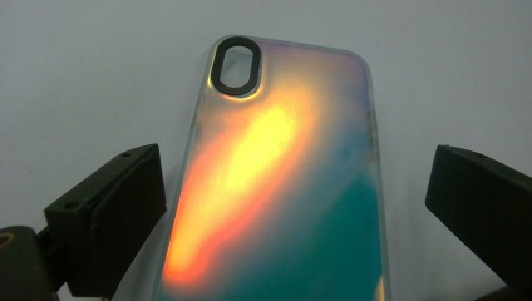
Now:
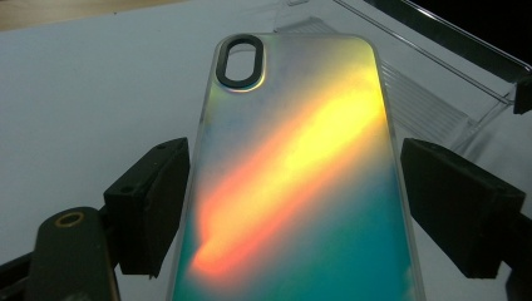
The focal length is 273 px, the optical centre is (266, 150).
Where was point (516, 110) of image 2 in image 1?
moved
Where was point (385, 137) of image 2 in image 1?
moved
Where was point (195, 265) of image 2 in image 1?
moved
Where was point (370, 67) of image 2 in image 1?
moved
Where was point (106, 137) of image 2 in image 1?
[199, 48]
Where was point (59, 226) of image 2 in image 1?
on the gripper
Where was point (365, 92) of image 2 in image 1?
moved
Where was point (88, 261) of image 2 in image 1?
on the gripper
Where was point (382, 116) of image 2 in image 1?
moved
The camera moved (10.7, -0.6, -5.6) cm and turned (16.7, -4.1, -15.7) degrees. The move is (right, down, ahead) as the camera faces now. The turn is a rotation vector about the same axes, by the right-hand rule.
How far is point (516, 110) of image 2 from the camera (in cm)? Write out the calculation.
Match in image 1: it moved, so can't triangulate
Depth by eye ~ 17.7 cm
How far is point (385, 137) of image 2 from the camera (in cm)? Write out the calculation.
Match in image 1: it moved, so can't triangulate
Depth by eye ~ 8.7 cm
